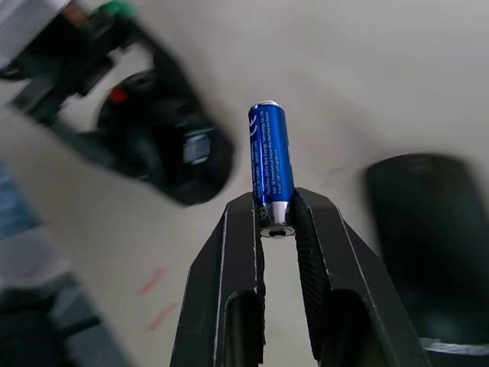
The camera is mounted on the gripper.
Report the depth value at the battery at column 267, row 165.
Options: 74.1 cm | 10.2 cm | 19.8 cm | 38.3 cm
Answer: 10.2 cm
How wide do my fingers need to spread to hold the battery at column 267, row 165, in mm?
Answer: 14 mm.
